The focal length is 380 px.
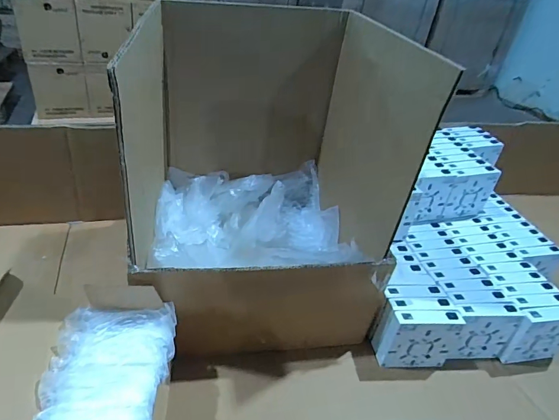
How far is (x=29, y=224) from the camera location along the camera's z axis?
633 millimetres

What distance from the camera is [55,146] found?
581mm

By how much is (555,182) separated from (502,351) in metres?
0.764

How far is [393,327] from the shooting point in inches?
19.26

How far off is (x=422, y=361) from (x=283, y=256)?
0.733 ft

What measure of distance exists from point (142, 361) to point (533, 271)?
1.801 ft

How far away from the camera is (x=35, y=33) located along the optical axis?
2026 millimetres

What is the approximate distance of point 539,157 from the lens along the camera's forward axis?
1.155m

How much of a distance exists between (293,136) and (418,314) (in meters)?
0.351

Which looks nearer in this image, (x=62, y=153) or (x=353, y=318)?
(x=353, y=318)

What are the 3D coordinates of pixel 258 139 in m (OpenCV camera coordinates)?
(-0.040, -0.123, 0.663)

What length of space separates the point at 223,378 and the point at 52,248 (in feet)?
1.191

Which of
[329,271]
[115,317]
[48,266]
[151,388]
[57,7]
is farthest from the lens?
[57,7]

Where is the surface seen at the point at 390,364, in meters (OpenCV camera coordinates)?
(0.141, 0.200, 0.515)

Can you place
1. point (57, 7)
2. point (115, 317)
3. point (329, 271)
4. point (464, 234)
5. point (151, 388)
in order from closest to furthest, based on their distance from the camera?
point (151, 388), point (115, 317), point (329, 271), point (464, 234), point (57, 7)

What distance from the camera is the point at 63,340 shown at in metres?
0.349

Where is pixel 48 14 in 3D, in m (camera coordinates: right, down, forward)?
(-1.302, -1.100, 2.014)

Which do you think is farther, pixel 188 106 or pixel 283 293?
pixel 188 106

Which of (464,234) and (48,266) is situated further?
(464,234)

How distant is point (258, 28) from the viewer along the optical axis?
0.548m

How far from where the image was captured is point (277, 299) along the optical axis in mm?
512

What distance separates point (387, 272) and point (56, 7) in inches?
94.09

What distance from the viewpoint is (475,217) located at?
0.700m
